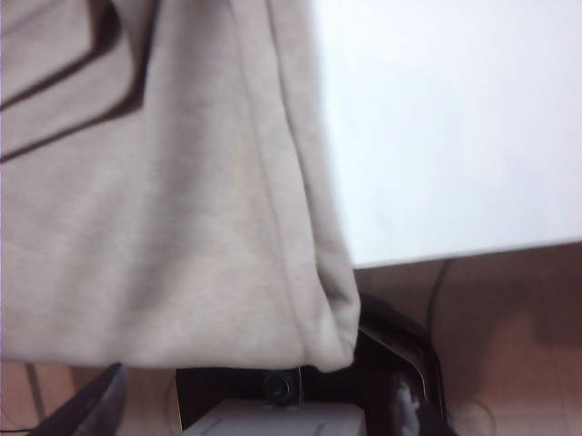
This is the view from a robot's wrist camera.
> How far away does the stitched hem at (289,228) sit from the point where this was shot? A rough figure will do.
The stitched hem at (289,228) sits about 12 centimeters away.
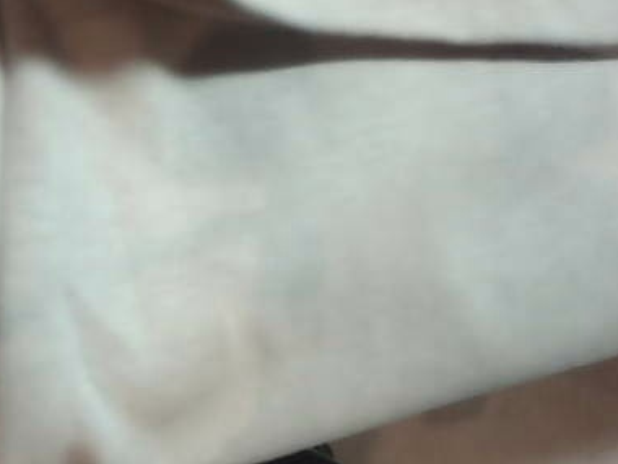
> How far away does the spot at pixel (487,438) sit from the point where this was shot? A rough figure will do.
The spot at pixel (487,438) sits about 111 centimeters away.
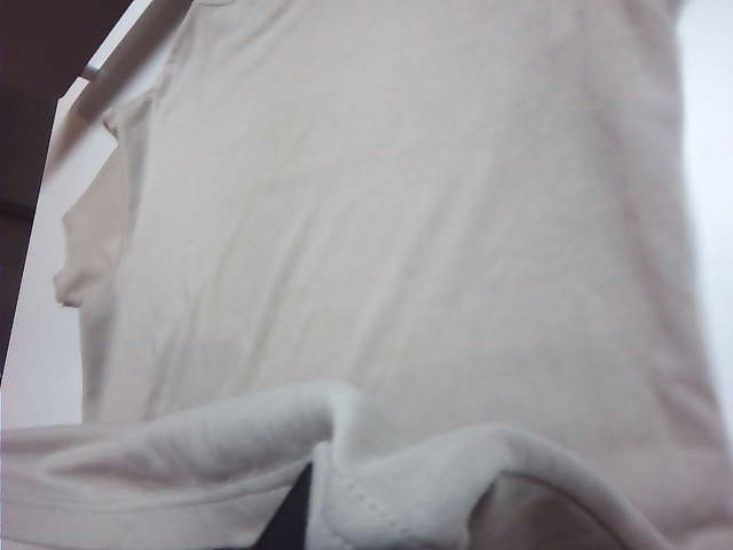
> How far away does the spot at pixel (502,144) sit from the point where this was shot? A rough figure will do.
The spot at pixel (502,144) sits about 23 centimeters away.
